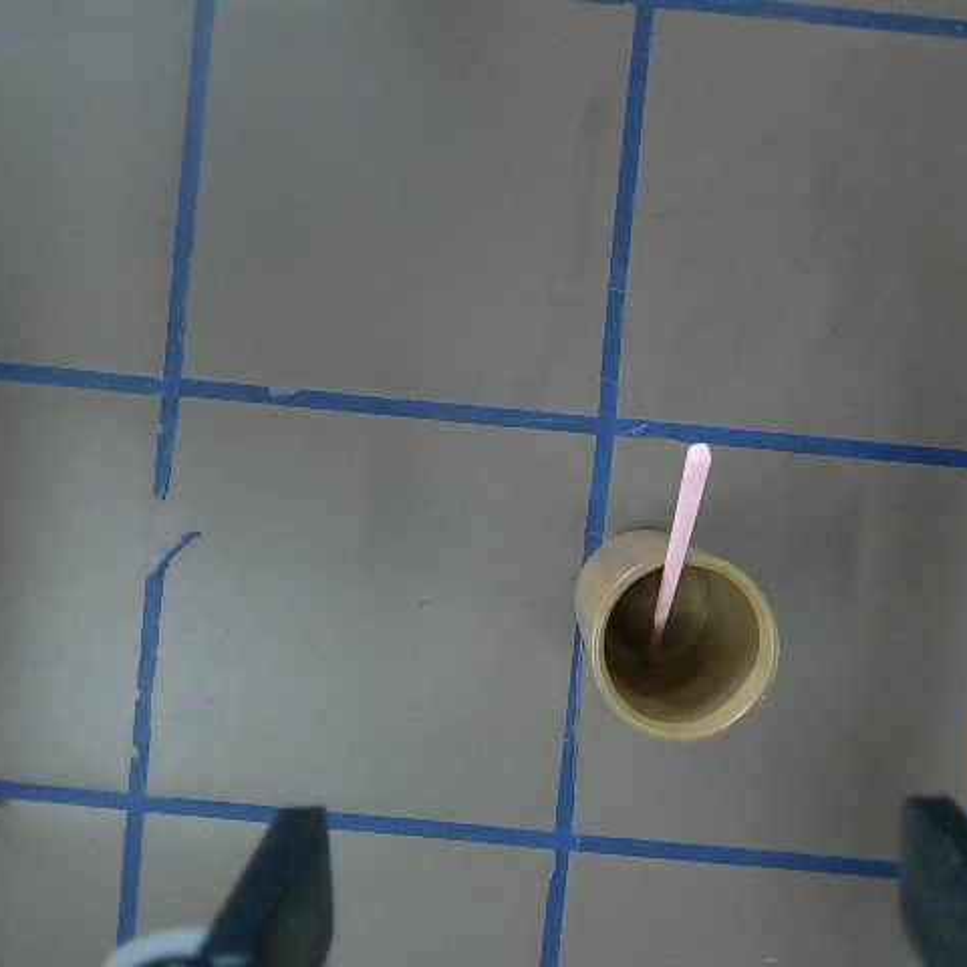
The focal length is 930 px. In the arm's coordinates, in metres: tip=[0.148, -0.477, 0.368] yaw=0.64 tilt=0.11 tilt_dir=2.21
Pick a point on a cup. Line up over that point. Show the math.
Cup: pixel (689, 689)
Where the gripper would land: (564, 597)
Offset right in the picture ~ 0.060 m
Offset up in the picture ~ -0.038 m
Picture right, in the arm's axes = (cos(yaw), sin(yaw)) = (cos(0.64), sin(0.64)) = (0.802, 0.597)
Picture up, in the arm's axes = (-sin(yaw), cos(yaw)) = (-0.597, 0.802)
Move = offset right * picture right + offset up * picture up = 0.060 * (0.802, 0.597) + (-0.038) * (-0.597, 0.802) = (0.071, 0.005) m
Goal = tip + move = (0.148, -0.477) + (0.071, 0.005) = (0.219, -0.472) m
Distance to move = sqrt(0.071**2 + 0.005**2) = 0.071 m
Already lined up (within 0.02 m)? 0.071 >= 0.02, so no
